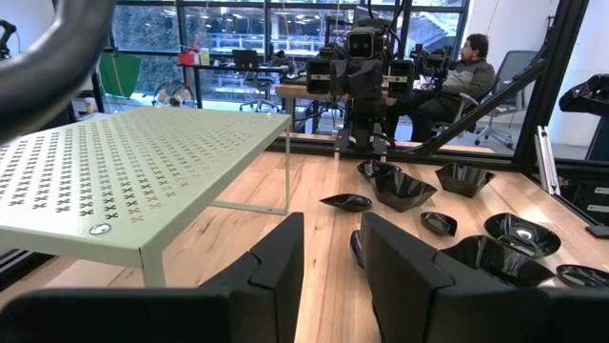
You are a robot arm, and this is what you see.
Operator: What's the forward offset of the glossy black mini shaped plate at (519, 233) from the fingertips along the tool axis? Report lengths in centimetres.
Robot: That'd be 26.7 centimetres.
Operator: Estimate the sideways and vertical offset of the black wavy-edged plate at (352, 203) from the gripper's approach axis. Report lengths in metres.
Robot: It's 0.062 metres right and 0.155 metres down in the gripper's frame.
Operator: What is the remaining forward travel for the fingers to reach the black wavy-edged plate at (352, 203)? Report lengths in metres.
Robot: 0.350 metres or so.
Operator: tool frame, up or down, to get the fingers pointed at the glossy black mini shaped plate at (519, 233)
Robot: Move the gripper down.
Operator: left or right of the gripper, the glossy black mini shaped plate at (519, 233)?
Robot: That's right.
